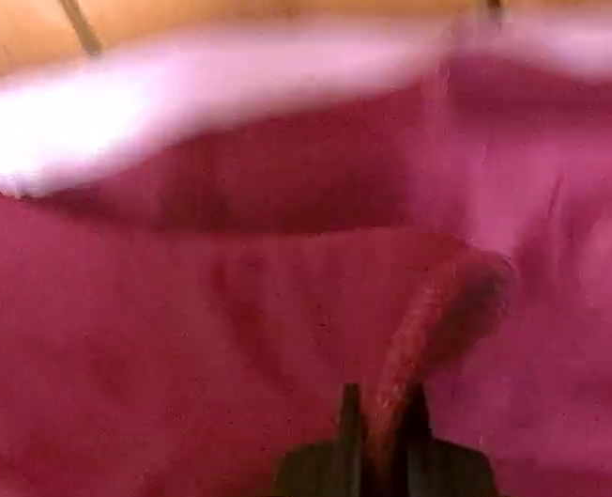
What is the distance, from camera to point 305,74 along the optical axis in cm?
33.1

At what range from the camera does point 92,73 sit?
44.5 cm

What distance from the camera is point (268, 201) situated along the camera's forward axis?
24.8 cm

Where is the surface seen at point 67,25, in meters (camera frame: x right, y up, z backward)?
(-0.244, 0.221, -0.518)

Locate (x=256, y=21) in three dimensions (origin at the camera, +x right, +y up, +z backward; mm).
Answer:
(-43, 184, -448)

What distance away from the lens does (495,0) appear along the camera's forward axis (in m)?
0.357

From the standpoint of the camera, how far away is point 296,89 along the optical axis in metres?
0.323

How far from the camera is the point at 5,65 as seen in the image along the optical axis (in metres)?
0.587

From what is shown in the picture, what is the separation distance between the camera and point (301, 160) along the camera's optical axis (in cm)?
24.7

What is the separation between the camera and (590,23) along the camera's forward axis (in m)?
0.293

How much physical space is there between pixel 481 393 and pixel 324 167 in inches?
4.64

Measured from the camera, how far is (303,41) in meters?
0.358

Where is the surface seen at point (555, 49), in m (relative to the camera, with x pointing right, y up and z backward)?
(0.131, 0.109, -0.279)
